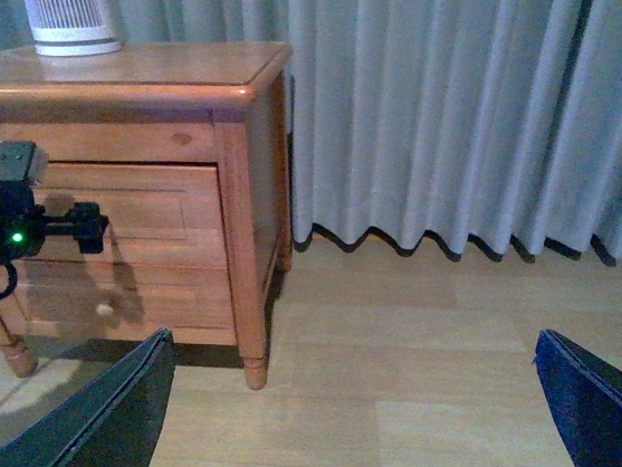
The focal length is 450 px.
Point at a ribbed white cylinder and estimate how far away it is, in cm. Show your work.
Position in the image: (66, 11)
Edges: (29, 21), (107, 3)
Size in pixels = sqrt((107 - 29)^2 + (21 - 3)^2) = 80 px
Real size: about 11.4 cm
Distance from the camera = focal length * real size / size in pixels = 450 * 11.4 / 80 = 64.1 cm
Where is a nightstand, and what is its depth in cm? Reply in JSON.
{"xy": [239, 95], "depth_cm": 46.5}
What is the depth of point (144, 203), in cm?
54.5
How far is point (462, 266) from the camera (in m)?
1.100
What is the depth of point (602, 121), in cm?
92.5
